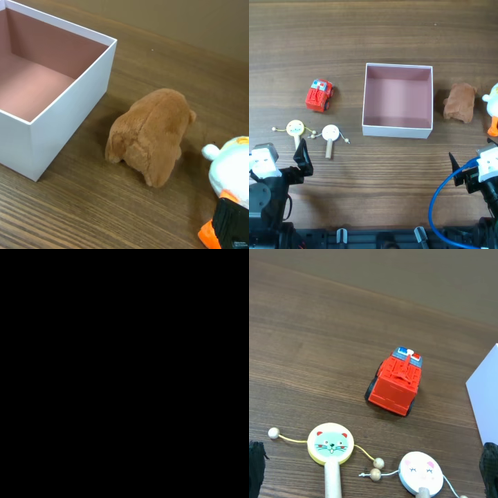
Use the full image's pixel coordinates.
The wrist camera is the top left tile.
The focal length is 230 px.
the brown plush at x=153, y=135 - width (centimeters) = 7.6
depth reading for the brown plush at x=153, y=135 (centimeters) = 22.4
